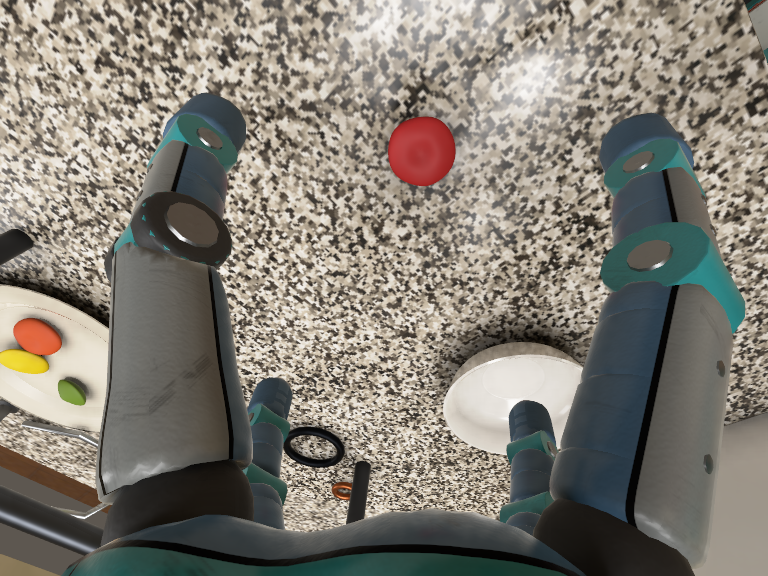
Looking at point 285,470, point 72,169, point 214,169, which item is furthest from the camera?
point 285,470

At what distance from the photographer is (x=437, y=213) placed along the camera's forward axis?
0.335 m

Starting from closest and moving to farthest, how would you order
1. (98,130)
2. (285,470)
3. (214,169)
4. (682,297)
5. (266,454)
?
(682,297) → (214,169) → (266,454) → (98,130) → (285,470)

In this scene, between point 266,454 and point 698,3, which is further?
point 698,3

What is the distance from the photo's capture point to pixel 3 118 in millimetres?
322

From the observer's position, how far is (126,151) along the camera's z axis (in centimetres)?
32.9

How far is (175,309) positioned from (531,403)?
135 millimetres

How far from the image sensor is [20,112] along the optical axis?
318 millimetres

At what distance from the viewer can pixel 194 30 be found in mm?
273

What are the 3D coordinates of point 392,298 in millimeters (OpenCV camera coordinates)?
(9, 11, 392)

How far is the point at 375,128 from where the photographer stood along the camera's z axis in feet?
0.983

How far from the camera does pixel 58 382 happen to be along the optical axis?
504mm

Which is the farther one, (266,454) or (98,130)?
(98,130)

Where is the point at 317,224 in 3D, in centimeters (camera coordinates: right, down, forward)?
(-6.1, -5.9, 35.2)

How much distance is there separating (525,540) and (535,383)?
440 millimetres

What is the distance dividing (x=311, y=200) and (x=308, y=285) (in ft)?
0.306

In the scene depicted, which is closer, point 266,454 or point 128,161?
point 266,454

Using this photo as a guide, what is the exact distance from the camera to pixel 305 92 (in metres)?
0.290

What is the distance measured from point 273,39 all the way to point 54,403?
0.578 metres

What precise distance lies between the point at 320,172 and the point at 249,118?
6.8 centimetres

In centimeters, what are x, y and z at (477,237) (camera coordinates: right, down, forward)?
(8.5, -4.6, 34.4)

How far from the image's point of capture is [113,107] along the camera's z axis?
30.9cm

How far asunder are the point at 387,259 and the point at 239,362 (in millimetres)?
239
